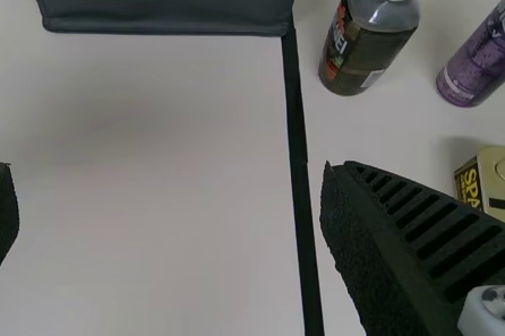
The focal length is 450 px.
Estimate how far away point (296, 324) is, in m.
0.41
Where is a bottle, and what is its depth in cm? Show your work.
Position in the image: (377, 11)
Edge pixels: (337, 7), (410, 36)
Size in pixels = sqrt((410 - 337)^2 + (36 - 7)^2) = 79 px
Actual size ≈ 7.2 cm
Depth = focal length * actual size / size in pixels = 450 * 7.2 / 79 = 41.0 cm
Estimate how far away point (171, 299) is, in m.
0.41
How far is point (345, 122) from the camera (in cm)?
49.7
